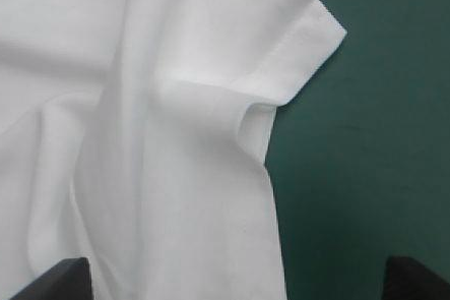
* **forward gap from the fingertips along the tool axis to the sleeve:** 131 mm.
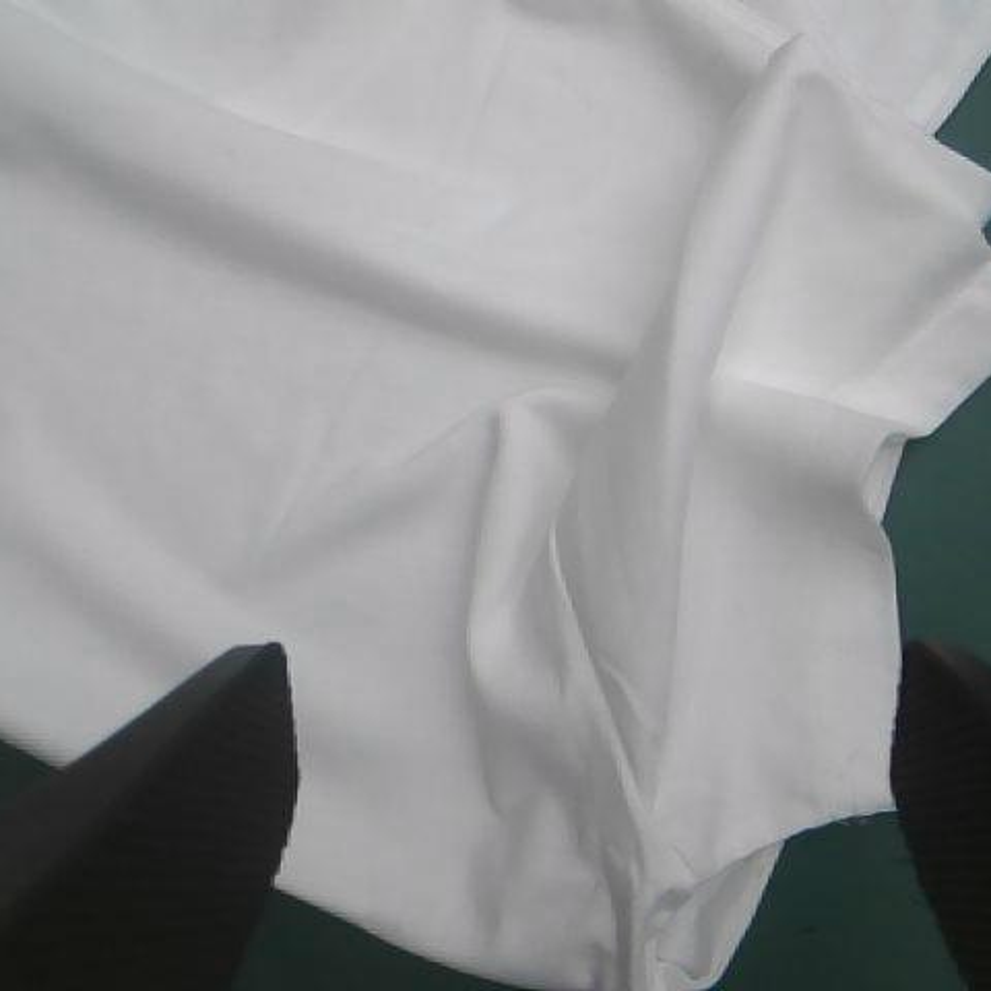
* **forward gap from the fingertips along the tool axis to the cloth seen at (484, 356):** 178 mm.
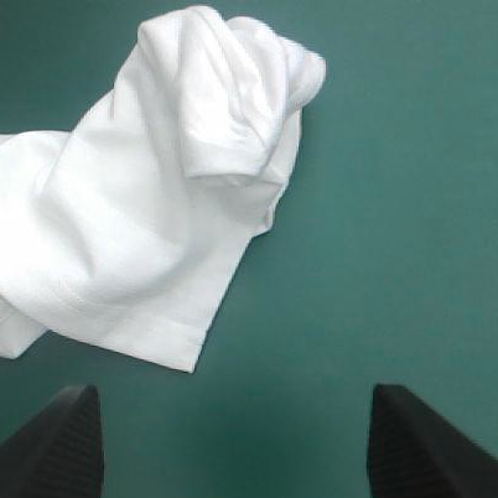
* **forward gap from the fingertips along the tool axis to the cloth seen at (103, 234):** 149 mm.
